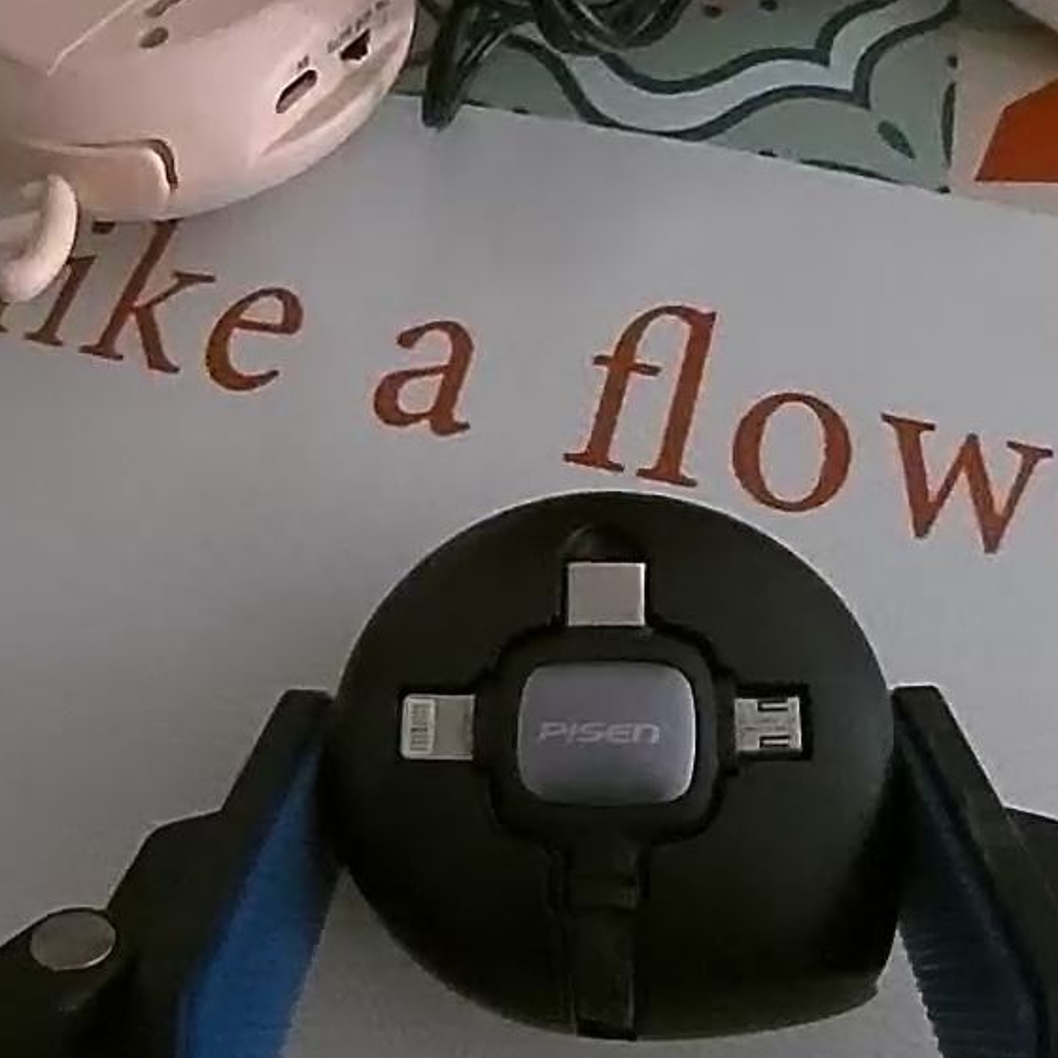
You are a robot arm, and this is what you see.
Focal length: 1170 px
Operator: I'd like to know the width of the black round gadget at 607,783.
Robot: around 5.1 cm
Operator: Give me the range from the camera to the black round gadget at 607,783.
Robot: around 9.7 cm
